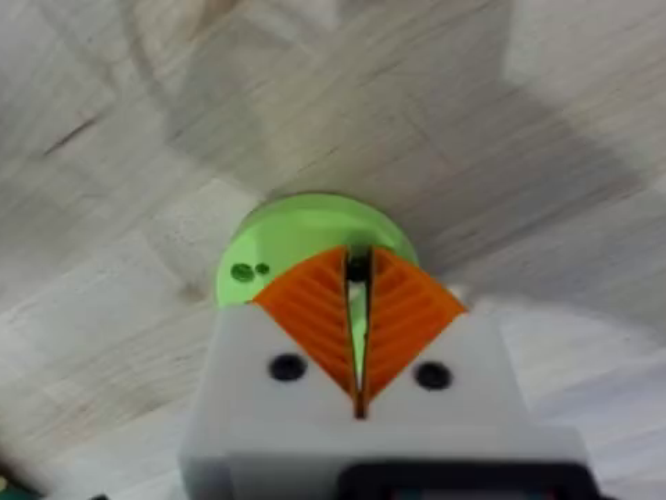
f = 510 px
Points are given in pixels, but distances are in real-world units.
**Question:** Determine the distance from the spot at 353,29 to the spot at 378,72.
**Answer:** approximately 1.7 cm

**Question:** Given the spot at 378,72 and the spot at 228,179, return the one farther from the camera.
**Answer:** the spot at 228,179

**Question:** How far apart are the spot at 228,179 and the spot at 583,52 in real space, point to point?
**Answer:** approximately 14.2 cm

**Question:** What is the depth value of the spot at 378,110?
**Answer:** approximately 19.1 cm

